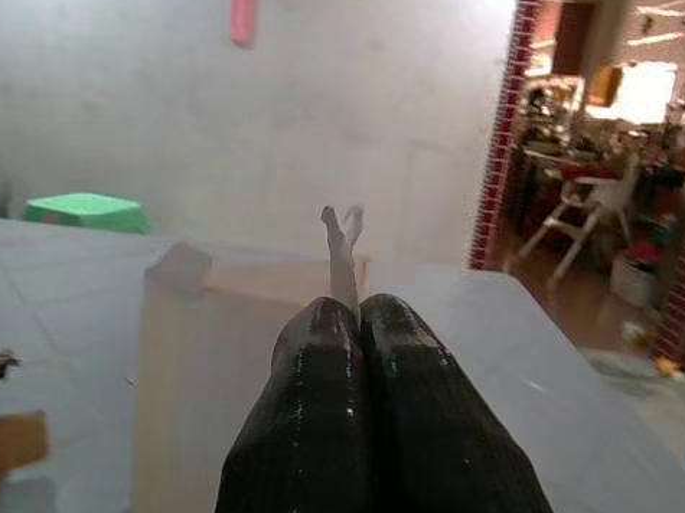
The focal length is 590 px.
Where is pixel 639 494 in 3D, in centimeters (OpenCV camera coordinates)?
(17.6, 14.2, 35.6)

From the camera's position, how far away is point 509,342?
58.4 cm

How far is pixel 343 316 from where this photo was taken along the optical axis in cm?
9.0

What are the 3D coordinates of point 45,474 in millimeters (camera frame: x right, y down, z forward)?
(-160, 117, 299)

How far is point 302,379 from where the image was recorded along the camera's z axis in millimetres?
68

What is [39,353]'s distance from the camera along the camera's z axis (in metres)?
0.43

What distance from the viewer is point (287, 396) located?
0.214 ft

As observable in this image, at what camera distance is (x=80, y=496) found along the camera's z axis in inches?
11.34

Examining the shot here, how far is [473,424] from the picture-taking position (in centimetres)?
6.5

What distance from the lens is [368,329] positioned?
0.287ft

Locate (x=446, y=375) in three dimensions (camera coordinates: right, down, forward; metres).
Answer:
(0.012, 0.015, 0.072)

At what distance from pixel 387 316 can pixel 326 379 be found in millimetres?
23

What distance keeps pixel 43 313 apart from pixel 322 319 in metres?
0.50

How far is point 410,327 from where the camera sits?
84 millimetres
